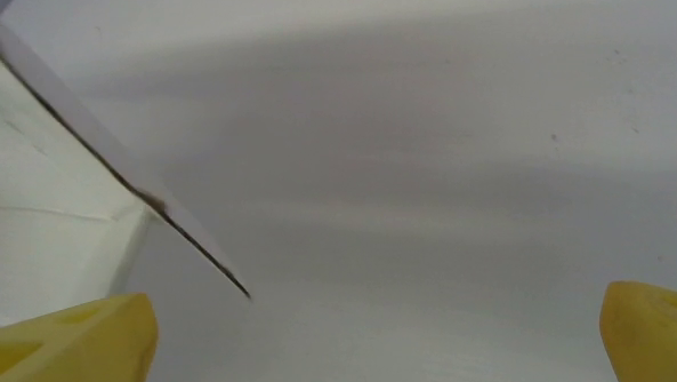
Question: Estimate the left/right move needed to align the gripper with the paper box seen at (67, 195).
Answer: 0.256 m left

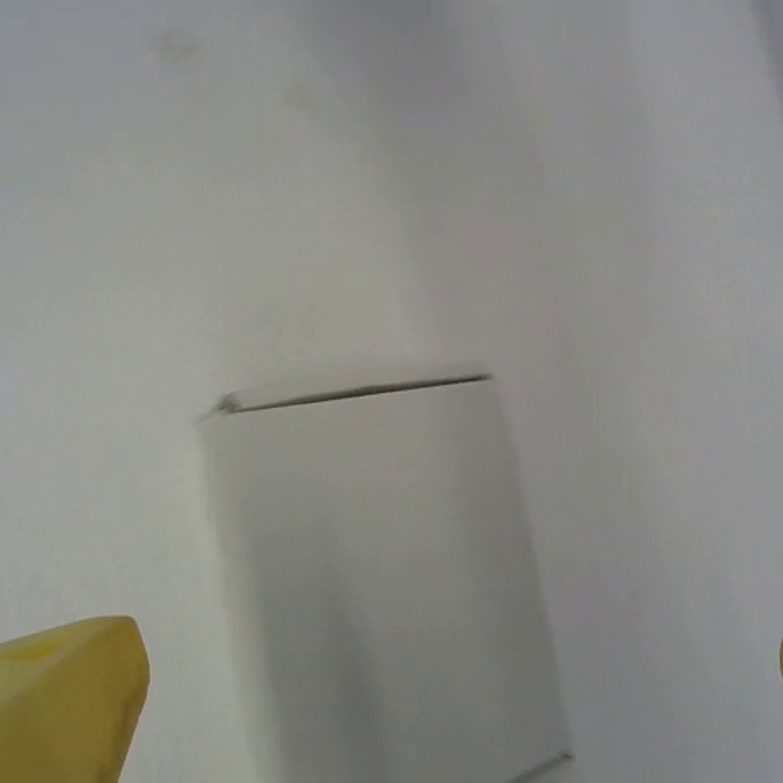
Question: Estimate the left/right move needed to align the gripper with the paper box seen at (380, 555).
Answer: 0.028 m left

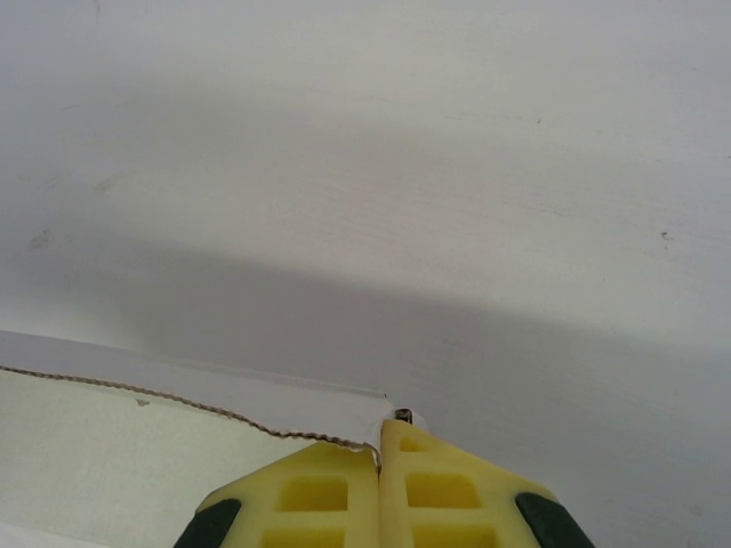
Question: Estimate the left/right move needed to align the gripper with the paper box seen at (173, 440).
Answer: 0.094 m left

